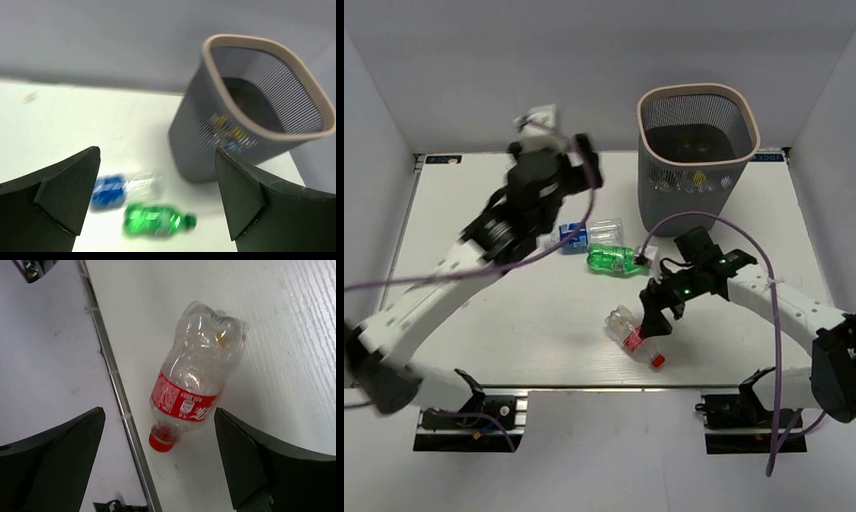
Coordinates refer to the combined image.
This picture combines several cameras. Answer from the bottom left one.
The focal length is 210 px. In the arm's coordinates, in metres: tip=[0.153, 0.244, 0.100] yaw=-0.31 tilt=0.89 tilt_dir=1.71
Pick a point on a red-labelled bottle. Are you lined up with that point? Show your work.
Red-labelled bottle: at (194, 386)
Going straight down, the gripper lands at: (180, 404)
Offset right in the image ~ 0.012 m
Offset up in the image ~ 0.015 m
Image right, in the arm's axes = (cos(yaw), sin(yaw)) = (cos(-0.31), sin(-0.31)) = (0.952, -0.305)
Image up, in the arm's axes = (-sin(yaw), cos(yaw)) = (0.305, 0.952)
Move = offset right * image right + offset up * image up = 0.012 * (0.952, -0.305) + 0.015 * (0.305, 0.952) = (0.016, 0.011) m
Target = tip + move = (0.153, 0.244) + (0.016, 0.011) = (0.169, 0.255) m
Distance to move = sqrt(0.016**2 + 0.011**2) = 0.019 m
Lined up (within 0.02 m)? 0.019 < 0.02, so yes
